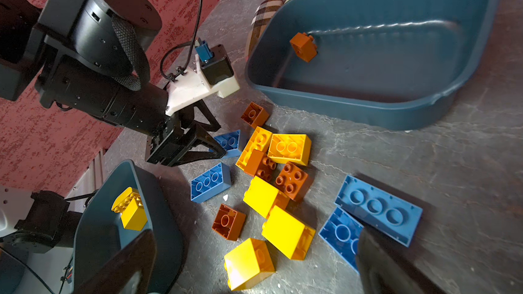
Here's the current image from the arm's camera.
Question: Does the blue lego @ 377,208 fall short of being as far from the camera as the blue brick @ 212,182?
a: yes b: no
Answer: a

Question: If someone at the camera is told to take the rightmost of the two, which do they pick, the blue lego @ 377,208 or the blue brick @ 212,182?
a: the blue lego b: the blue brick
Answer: a

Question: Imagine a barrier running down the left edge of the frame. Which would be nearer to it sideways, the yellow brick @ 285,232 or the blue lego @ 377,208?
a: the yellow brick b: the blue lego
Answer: a

